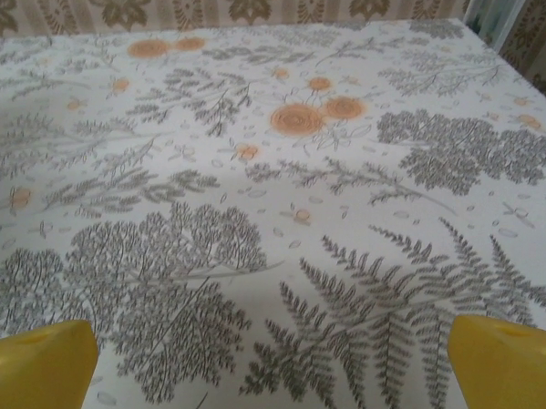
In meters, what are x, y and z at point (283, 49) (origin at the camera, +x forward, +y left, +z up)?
(0.346, -0.011, 0.152)

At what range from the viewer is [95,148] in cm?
24.7

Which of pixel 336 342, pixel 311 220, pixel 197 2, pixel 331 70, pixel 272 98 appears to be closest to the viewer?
pixel 336 342

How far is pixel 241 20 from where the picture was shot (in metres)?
0.408

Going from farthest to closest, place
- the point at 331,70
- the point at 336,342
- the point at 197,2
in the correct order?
the point at 197,2 > the point at 331,70 > the point at 336,342

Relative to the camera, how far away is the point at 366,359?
158 mm

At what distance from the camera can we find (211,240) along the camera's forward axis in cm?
19.8

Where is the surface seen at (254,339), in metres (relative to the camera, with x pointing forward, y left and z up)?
(0.163, 0.008, -0.062)

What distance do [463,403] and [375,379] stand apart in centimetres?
3.6

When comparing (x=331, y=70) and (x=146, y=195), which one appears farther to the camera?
(x=331, y=70)

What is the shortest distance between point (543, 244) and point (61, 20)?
482 mm

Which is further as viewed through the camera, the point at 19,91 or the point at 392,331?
the point at 19,91

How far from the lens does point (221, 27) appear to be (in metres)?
0.410

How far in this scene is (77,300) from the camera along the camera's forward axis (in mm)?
174

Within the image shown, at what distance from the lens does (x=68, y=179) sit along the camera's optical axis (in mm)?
227

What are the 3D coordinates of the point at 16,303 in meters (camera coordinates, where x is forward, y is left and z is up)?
(0.172, 0.126, -0.049)

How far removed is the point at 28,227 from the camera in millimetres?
202

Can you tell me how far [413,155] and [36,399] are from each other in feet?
0.787

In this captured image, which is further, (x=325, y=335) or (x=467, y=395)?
(x=325, y=335)

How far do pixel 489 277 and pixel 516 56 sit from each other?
35.1cm

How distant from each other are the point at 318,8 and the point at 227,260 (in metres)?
0.346

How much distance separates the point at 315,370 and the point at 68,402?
4.00 inches

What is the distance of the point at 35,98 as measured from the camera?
0.287 metres
